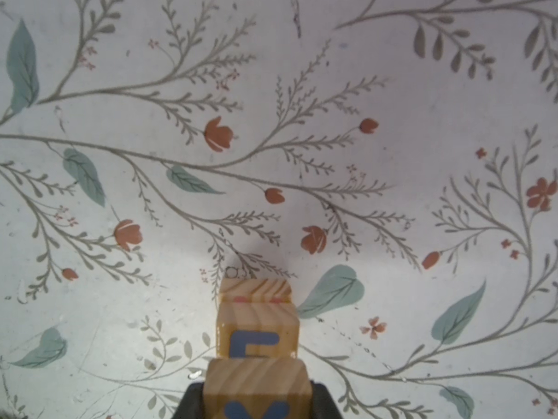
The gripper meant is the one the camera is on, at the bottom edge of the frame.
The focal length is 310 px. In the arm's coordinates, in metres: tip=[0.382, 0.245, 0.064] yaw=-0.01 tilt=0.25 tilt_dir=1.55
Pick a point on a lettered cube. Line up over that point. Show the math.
Lettered cube: at (256, 391)
Spot straight below the gripper: (254, 403)
Error right in the picture ≈ 0.000 m
Error up in the picture ≈ 0.010 m
Picture right, in the arm's axes = (cos(yaw), sin(yaw)) = (cos(-0.01), sin(-0.01)) = (1.000, -0.010)
Picture up, in the arm's axes = (-sin(yaw), cos(yaw)) = (0.010, 1.000)
Move = error right * picture right + error up * picture up = 0.000 * (1.000, -0.010) + 0.010 * (0.010, 1.000) = (0.000, 0.010) m
Target = tip + move = (0.382, 0.245) + (0.000, 0.010) = (0.382, 0.255) m
Length of the move = sqrt(0.000^2 + 0.010^2) = 0.010 m
Lined up before the move (within 0.02 m)? 0.010 < 0.02, so yes
